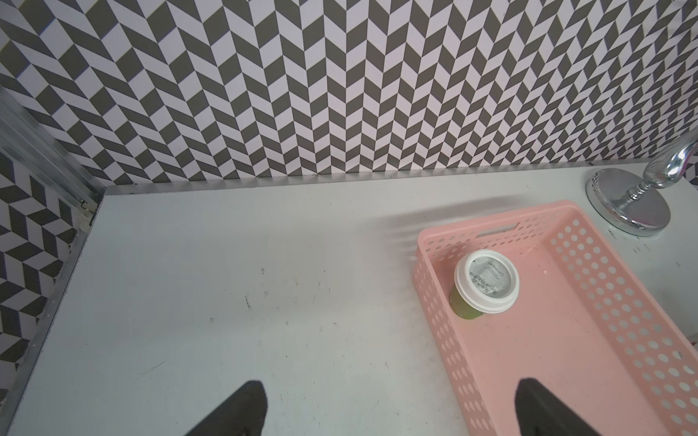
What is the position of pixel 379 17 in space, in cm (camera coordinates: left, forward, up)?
(-3.9, 31.9, 21.8)

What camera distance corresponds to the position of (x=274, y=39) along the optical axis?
328mm

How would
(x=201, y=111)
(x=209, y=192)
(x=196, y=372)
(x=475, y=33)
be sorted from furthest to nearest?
(x=209, y=192) > (x=201, y=111) > (x=475, y=33) > (x=196, y=372)

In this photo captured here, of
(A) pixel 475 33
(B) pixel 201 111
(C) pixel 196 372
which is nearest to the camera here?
(C) pixel 196 372

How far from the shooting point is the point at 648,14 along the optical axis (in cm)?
33.8

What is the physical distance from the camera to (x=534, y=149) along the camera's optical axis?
502mm

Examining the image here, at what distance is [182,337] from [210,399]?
0.246 ft

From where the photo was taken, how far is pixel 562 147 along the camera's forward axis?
50.9 cm

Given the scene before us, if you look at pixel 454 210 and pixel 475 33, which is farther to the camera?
pixel 454 210

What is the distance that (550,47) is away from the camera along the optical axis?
36.0 cm

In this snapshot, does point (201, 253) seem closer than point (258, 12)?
No

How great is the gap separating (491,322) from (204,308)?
1.210 ft

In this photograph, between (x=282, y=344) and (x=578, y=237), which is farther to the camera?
(x=578, y=237)

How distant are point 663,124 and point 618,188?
181 millimetres

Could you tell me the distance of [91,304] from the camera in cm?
33.6

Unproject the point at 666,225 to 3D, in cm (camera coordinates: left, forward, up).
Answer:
(-59.0, 42.4, -1.0)

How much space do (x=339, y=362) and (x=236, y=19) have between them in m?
0.376

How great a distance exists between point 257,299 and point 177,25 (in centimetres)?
29.8

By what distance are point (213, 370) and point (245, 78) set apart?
1.074 feet

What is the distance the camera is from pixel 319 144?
0.443m

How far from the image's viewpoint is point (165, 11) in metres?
0.303

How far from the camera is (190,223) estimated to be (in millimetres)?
409

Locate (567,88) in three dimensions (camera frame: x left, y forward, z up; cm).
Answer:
(-36.2, 41.0, 20.2)
